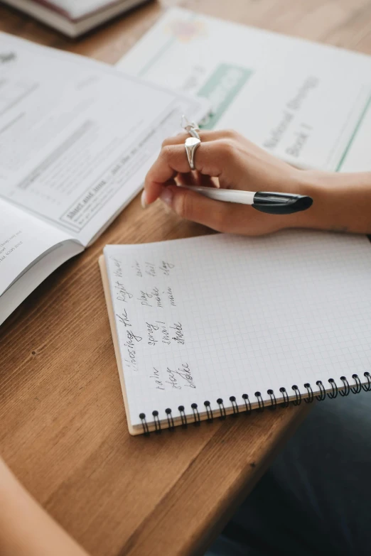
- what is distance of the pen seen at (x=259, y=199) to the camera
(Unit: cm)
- 45.4 centimetres.
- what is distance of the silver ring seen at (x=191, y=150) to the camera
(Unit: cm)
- 48.8 centimetres.
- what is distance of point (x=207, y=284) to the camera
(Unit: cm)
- 46.8 centimetres.
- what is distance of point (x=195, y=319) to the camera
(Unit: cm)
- 45.0 centimetres.
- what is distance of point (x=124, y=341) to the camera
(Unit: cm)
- 44.1 centimetres.
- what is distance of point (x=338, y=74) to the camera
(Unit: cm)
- 61.3 centimetres.
